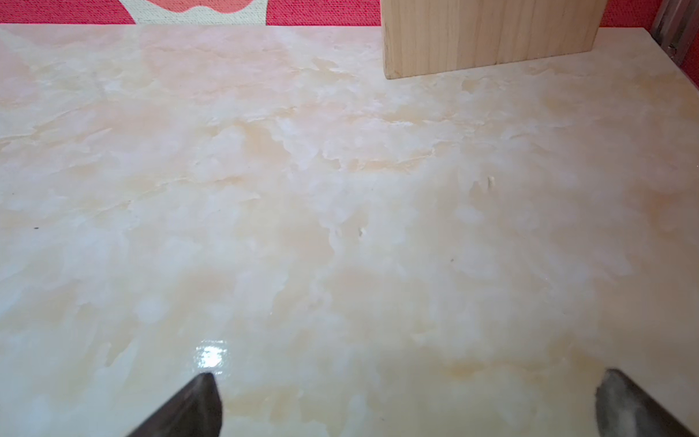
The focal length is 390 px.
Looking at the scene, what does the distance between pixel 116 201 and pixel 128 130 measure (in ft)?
0.236

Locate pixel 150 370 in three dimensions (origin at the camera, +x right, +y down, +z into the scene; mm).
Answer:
(-87, 62, 196)

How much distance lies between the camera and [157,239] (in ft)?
0.797

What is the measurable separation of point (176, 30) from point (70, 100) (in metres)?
0.123

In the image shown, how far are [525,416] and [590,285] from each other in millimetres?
74

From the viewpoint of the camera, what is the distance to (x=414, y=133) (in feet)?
0.915

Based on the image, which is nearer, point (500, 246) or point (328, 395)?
point (328, 395)

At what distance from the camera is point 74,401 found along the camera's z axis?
0.192m

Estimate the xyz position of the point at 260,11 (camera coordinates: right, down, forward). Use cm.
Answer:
(-10.0, -22.2, 44.1)

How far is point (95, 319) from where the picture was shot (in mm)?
216

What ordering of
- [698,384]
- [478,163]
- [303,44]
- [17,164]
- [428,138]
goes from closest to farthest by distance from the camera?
[698,384] → [478,163] → [428,138] → [17,164] → [303,44]

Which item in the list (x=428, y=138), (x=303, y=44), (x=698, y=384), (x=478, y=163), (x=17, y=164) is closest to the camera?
(x=698, y=384)

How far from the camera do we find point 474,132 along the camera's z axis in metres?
0.274

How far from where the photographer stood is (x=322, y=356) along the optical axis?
0.619ft

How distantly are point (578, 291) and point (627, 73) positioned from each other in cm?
22.9

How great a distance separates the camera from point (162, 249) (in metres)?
0.238

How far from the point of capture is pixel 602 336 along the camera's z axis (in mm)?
175

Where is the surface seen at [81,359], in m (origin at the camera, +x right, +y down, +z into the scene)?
(-0.119, 0.058, 0.204)

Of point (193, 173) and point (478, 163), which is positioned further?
point (193, 173)

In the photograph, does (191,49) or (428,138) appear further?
(191,49)

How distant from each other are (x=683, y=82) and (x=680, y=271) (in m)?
0.200

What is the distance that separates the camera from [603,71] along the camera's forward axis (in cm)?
30.6

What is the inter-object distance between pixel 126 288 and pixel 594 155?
295mm
